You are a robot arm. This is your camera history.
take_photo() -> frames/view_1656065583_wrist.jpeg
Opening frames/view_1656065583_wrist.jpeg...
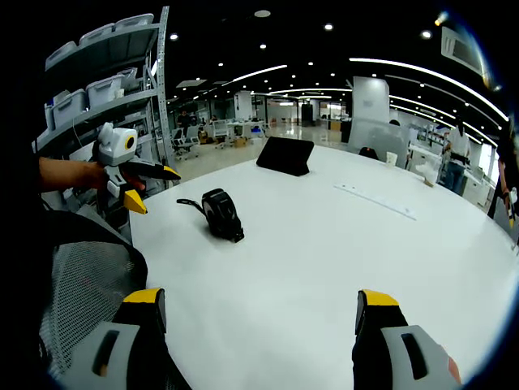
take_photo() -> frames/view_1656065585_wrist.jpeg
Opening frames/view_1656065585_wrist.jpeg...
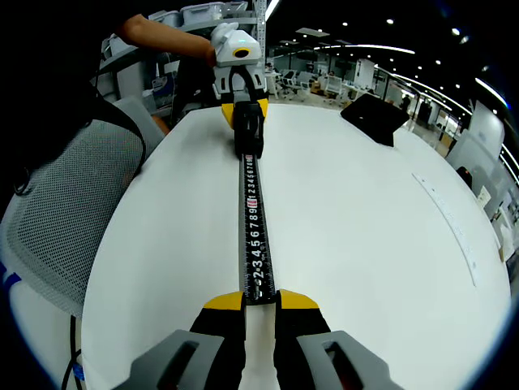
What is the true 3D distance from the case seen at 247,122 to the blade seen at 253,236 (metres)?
Looks like 0.17 m.
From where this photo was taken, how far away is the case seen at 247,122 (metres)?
Estimated at 0.24 m.
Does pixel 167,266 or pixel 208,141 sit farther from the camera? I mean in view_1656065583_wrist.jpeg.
I'd go with pixel 208,141.
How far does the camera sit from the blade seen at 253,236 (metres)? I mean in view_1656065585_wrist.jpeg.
About 0.15 m.
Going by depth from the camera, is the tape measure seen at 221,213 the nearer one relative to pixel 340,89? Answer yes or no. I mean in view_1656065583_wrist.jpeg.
Yes.
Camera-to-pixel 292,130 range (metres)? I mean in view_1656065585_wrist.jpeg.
About 0.35 m from the camera.
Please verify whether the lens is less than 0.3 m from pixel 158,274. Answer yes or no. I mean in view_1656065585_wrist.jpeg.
Yes.
